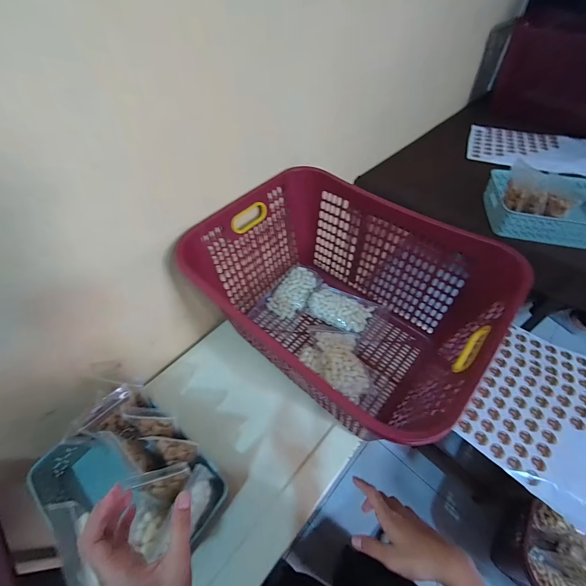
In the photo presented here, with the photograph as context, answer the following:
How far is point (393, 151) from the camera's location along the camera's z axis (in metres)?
1.176

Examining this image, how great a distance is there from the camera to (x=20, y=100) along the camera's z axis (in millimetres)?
444

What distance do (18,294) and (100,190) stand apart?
235 mm

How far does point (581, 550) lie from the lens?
2.576ft

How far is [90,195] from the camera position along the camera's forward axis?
0.548 meters

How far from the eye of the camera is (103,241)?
579mm

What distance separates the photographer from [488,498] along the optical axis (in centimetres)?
105.2

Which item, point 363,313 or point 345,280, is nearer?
point 363,313

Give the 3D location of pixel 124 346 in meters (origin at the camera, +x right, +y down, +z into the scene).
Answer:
(-0.394, 0.126, 0.671)

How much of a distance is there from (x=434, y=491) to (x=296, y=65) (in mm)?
1446

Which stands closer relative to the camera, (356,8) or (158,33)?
(158,33)

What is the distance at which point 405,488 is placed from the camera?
1.092m

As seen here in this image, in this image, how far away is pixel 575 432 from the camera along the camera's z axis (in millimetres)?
707

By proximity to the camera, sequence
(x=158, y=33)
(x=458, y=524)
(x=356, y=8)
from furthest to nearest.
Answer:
(x=458, y=524) > (x=356, y=8) > (x=158, y=33)

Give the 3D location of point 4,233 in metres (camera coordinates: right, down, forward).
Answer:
(-0.443, -0.091, 0.441)

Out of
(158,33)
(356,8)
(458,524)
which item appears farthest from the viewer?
(458,524)

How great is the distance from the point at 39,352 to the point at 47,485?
0.840 feet

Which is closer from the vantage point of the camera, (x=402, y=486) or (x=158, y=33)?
(x=158, y=33)

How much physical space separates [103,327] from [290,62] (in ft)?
2.375

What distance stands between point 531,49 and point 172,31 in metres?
1.503

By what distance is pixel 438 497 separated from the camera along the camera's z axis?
42.56 inches

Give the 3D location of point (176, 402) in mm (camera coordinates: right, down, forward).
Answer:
(-276, 257, 678)

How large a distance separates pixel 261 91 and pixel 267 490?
880mm
